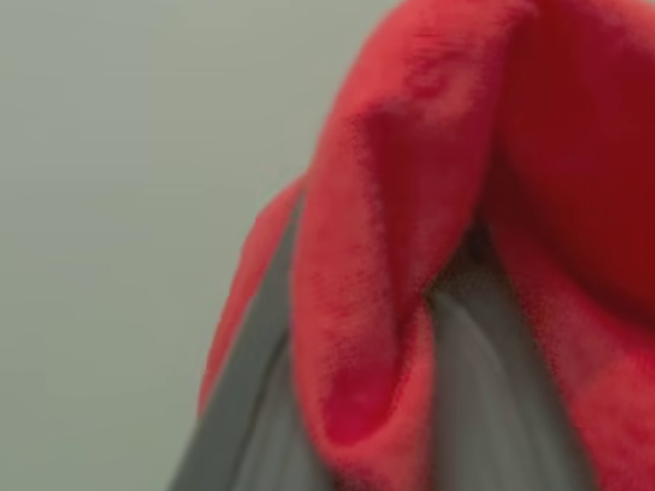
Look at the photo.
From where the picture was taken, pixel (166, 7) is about 52.1 centimetres away.
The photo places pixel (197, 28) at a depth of 53.9 centimetres.
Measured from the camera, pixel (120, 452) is 56.3 centimetres away.
